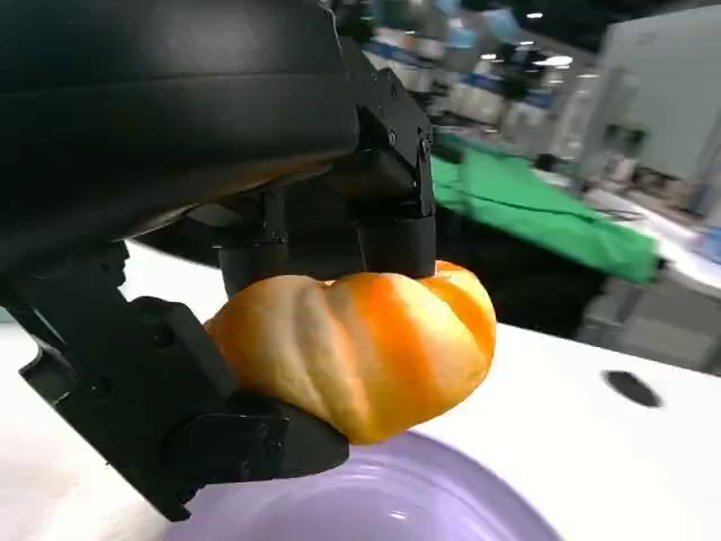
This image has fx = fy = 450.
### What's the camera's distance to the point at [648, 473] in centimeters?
33.9

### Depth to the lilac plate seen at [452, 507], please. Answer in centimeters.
24.5

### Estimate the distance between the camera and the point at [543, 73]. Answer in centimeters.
481.9

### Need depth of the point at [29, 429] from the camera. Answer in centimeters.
22.9

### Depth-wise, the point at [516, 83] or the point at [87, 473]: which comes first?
point at [87, 473]

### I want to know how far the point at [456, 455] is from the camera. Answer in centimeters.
26.0

